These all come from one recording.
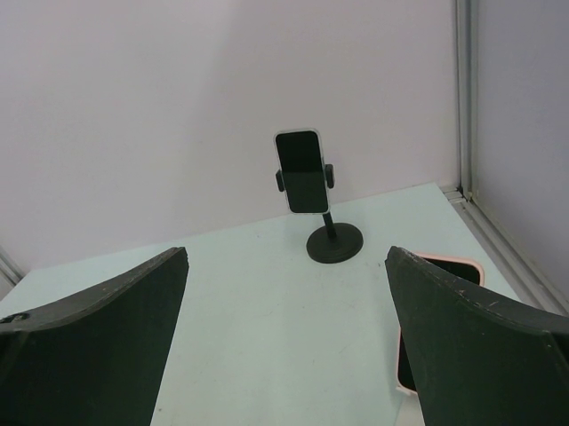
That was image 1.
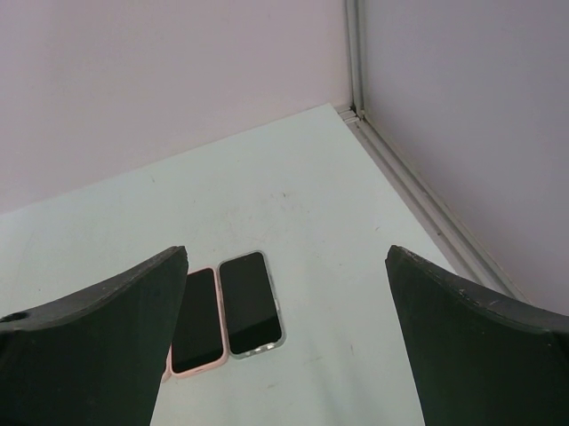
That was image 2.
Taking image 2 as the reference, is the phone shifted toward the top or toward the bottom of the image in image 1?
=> toward the top
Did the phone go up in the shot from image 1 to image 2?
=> no
